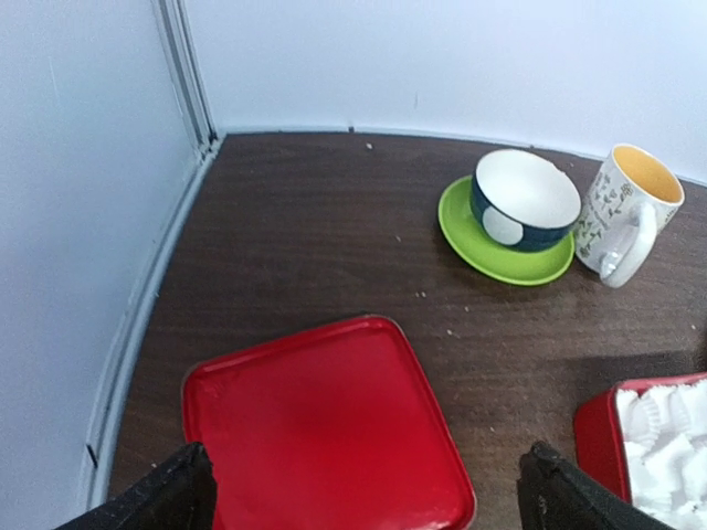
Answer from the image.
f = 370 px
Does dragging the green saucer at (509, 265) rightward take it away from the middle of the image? yes
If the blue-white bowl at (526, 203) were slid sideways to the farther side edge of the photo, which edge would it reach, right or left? left
